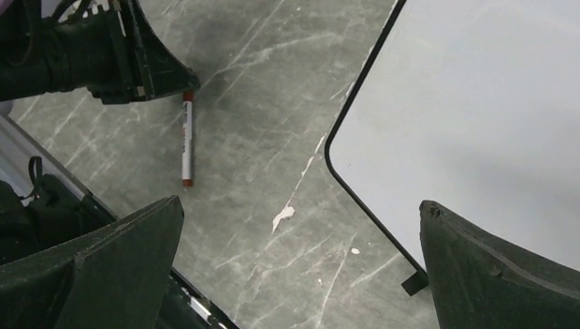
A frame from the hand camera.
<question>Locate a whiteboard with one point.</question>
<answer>(564,101)</answer>
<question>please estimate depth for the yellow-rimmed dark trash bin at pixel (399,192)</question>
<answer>This photo doesn't show any yellow-rimmed dark trash bin.</answer>
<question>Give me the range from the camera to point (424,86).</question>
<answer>Its depth is about 27.7 cm.</answer>
